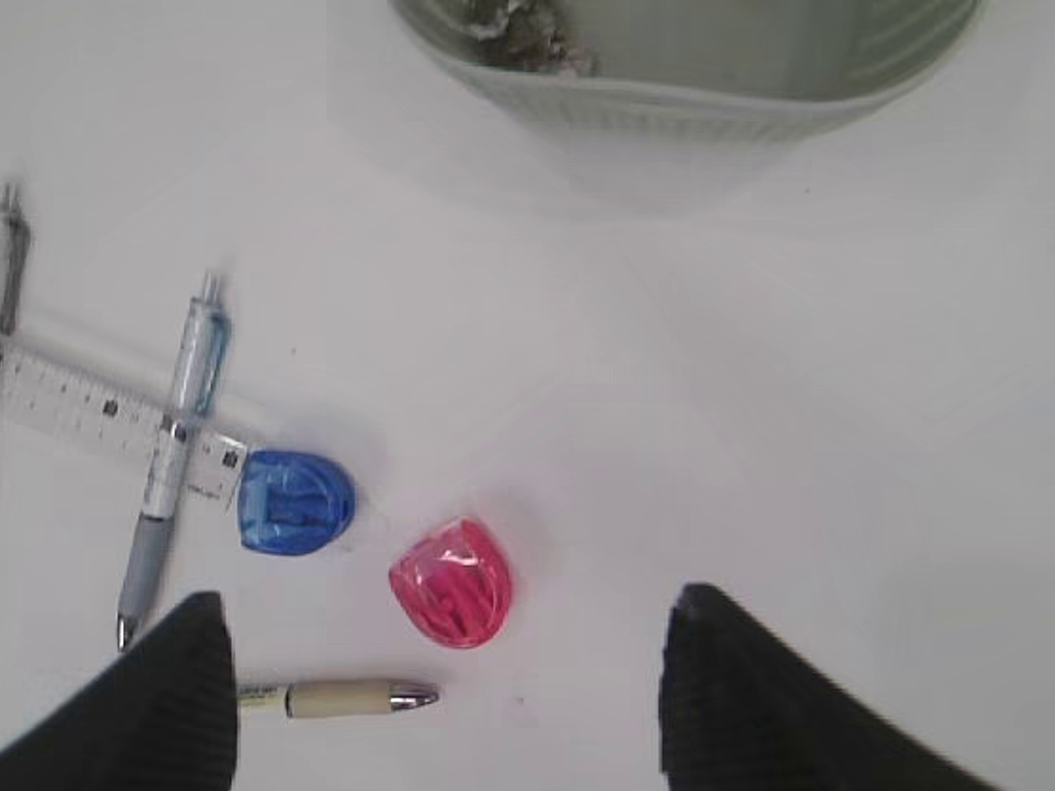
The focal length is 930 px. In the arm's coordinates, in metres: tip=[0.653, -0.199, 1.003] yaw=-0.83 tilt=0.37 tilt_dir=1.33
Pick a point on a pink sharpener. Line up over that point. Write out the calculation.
Pink sharpener: at (450, 583)
Where the gripper would land: (558, 421)
Error right in the picture ~ -0.034 m
Error up in the picture ~ -0.055 m
Picture right, in the arm's axes = (cos(yaw), sin(yaw)) = (cos(-0.83), sin(-0.83)) = (0.675, -0.738)
Picture up, in the arm's axes = (-sin(yaw), cos(yaw)) = (0.738, 0.675)
Move = error right * picture right + error up * picture up = -0.034 * (0.675, -0.738) + (-0.055) * (0.738, 0.675) = (-0.064, -0.012) m
Goal = tip + move = (0.653, -0.199) + (-0.064, -0.012) = (0.589, -0.211) m
Length of the move = sqrt((-0.064)**2 + (-0.012)**2) = 0.065 m
Already lined up (within 0.02 m)? 0.065 >= 0.02, so no
